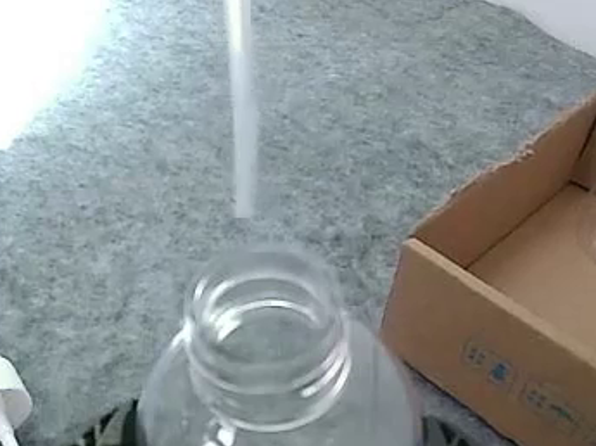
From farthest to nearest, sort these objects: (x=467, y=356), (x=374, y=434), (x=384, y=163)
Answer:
(x=384, y=163) → (x=467, y=356) → (x=374, y=434)

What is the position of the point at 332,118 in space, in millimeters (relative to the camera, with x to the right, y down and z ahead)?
(16, -49, 367)

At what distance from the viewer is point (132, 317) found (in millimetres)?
275

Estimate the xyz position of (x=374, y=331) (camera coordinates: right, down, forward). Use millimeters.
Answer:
(28, 39, 282)

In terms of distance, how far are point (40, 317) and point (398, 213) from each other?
149 millimetres

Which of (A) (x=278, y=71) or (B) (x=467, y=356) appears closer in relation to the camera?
(B) (x=467, y=356)

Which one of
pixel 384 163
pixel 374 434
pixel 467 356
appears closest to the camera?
pixel 374 434

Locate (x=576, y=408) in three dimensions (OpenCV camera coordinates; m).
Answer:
(0.081, 0.054, 0.228)

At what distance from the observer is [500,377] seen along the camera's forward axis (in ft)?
0.793

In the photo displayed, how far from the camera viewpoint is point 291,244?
307 millimetres

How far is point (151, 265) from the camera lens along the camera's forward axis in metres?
0.293

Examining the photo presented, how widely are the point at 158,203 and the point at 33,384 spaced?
0.095 metres

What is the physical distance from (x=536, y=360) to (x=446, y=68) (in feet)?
0.712

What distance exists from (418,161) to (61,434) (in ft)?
0.639

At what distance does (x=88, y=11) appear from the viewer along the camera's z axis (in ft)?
1.348

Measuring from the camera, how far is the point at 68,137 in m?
0.340

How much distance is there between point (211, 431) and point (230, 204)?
0.222 metres

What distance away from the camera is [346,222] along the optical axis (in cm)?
32.0

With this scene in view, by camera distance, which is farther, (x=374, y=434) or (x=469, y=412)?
(x=469, y=412)

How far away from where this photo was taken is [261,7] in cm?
43.1

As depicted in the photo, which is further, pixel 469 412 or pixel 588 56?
pixel 588 56

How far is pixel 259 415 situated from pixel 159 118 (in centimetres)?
27.3

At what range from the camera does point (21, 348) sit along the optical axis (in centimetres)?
26.1
